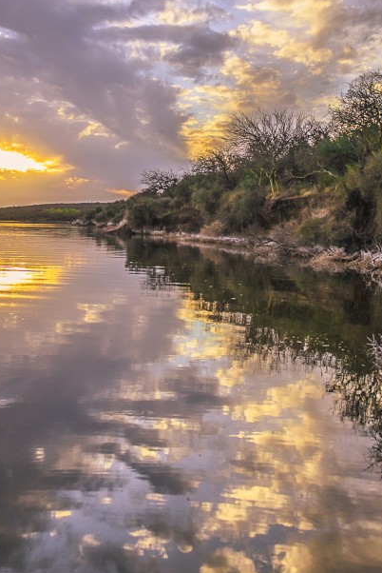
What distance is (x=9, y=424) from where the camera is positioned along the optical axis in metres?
5.48

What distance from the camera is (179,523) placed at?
3871mm

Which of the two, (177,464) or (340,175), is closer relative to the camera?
(177,464)

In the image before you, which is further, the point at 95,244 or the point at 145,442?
the point at 95,244

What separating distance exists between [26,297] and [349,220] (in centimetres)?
2152

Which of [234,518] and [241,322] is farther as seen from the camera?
[241,322]

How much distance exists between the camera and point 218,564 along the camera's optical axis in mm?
3414

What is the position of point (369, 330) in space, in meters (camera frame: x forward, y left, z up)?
(11.11, -3.87, -0.94)

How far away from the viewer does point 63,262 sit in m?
26.2

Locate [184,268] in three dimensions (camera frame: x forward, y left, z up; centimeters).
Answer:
(2487, 33, 91)

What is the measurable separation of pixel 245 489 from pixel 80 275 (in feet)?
56.3

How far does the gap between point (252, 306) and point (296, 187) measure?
32.1m

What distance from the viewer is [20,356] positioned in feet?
26.8

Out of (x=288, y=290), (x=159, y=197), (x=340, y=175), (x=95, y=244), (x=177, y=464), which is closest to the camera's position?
(x=177, y=464)

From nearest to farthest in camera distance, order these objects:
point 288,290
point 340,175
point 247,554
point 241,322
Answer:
point 247,554 < point 241,322 < point 288,290 < point 340,175

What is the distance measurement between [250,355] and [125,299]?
6763 mm

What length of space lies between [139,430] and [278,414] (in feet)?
5.89

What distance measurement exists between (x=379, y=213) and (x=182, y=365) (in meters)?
23.2

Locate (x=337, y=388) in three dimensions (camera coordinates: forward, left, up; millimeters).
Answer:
(7367, -2098, -1448)

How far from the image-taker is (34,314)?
38.3 feet

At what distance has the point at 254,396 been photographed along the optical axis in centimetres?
690

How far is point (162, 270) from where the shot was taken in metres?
23.7

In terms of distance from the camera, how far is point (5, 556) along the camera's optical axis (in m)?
3.37
